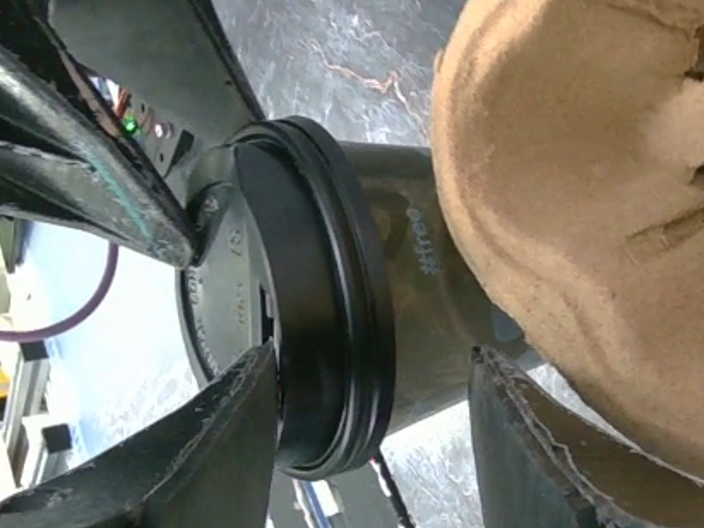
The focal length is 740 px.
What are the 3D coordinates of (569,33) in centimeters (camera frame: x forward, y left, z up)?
(13.3, -3.9, 4.2)

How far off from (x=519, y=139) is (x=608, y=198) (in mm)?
21

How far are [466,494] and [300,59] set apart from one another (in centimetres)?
19.9

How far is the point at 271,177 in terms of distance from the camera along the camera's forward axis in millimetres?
168

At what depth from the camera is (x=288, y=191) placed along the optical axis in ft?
0.55

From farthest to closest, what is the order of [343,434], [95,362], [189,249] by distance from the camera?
[95,362], [189,249], [343,434]

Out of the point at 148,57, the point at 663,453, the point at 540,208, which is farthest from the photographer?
the point at 148,57

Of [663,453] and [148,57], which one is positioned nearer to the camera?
[663,453]

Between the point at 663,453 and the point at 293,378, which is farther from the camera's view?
the point at 293,378

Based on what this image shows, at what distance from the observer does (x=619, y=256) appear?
0.13 m

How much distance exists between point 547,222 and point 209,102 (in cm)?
11.8

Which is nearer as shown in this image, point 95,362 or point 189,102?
point 189,102

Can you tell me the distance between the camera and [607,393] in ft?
0.41

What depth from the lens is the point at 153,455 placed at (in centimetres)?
8.9

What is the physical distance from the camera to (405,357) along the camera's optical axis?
0.17 m

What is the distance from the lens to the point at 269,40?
1.167 ft

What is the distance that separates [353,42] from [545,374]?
15.3cm

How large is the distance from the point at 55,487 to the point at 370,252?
94 millimetres

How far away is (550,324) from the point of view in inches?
5.17

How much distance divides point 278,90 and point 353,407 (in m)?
0.23

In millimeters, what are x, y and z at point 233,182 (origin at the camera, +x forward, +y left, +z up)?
(172, 27, 19)

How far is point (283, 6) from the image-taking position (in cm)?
34.3

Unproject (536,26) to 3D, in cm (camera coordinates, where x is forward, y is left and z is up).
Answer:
(13.1, -3.3, 4.2)
